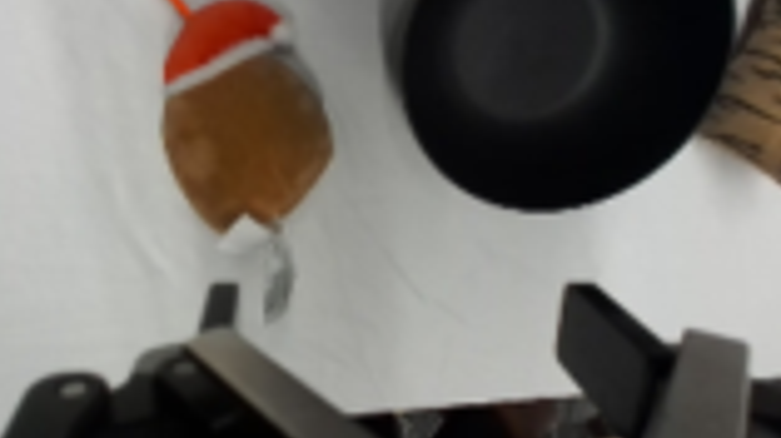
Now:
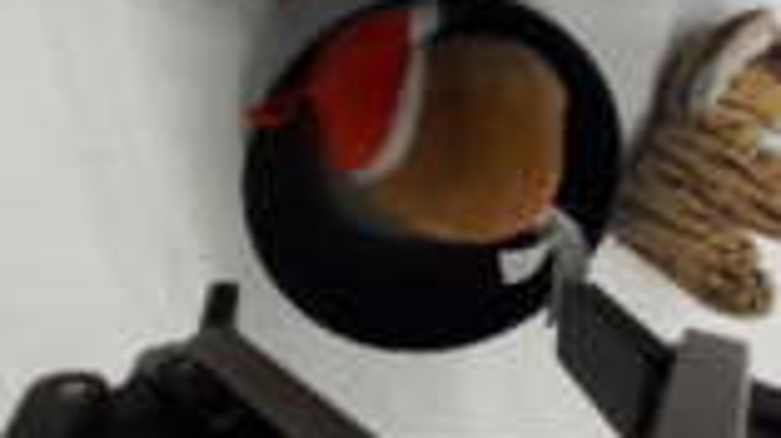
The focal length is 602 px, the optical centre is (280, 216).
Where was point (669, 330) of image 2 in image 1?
[735, 227]
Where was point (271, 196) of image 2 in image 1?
[414, 70]
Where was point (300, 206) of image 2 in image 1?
[431, 87]
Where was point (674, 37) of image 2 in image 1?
out of view
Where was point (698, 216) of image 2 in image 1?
out of view
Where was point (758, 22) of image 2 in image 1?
out of view
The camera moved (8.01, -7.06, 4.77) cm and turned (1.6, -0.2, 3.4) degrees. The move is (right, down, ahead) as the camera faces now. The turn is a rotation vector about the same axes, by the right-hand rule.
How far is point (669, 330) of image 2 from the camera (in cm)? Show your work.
Same point in image 1: (735, 227)
Lens distortion: small
With the camera's turn undone = (735, 227) rotated by (-1.6, 0.2, -3.4) degrees = (739, 217)
Parallax in y = 217 - 330 = -113 px
Pixels from centre = 217 - 216 = 1 px
Depth = (focal length * move down - pixels from centre * move ahead) / parallax = (602 * (-7.06) - 1 * 4.77) / (-113) = (-4250.12 - 4.77) / (-113) = -4254.89 / (-113) = 37.7 cm
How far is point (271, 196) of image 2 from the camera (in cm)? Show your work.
Same point in image 1: (414, 70)
Lens distortion: small
With the camera's turn undone = (414, 70) rotated by (-1.6, 0.2, -3.4) degrees = (407, 80)
Parallax in x = 407 - 271 = 136 px
Pixels from centre = 407 - 280 = 127 px
Depth = (focal length * move right - pixels from centre * move ahead) / parallax = (602 * 8.01 - 127 * 4.77) / 136 = (4822.02 - 605.79) / 136 = 4216.23 / 136 = 31.0 cm
